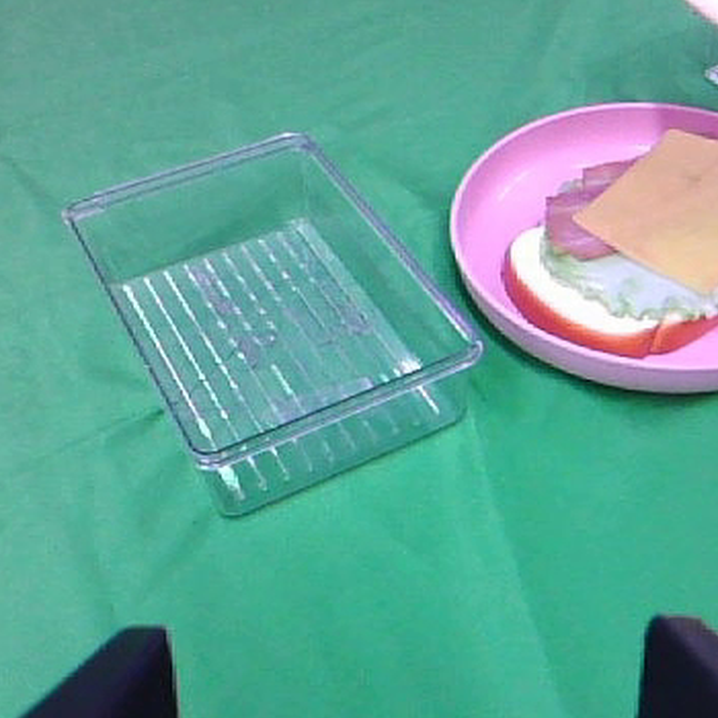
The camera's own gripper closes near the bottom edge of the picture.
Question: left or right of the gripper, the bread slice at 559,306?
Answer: right

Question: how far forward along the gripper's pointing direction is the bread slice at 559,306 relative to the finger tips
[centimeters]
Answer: approx. 37.5cm

